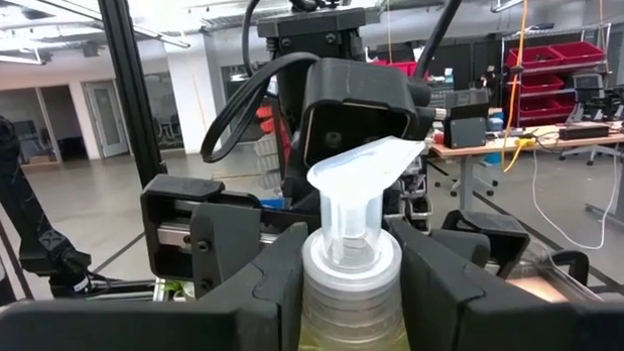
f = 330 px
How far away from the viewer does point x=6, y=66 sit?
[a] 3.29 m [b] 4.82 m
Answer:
b
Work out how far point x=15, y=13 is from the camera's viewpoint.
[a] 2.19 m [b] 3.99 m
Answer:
b
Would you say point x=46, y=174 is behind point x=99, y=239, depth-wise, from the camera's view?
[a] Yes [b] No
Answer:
a
